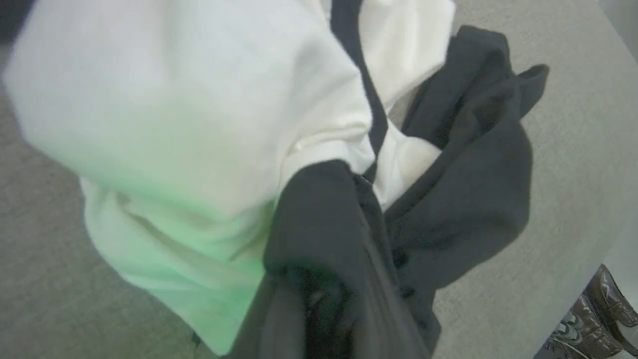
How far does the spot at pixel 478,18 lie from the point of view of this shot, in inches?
8.7 in or so.

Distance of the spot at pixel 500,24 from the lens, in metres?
Maybe 0.230 m.

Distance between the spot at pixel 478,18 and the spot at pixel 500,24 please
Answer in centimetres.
2.9 cm

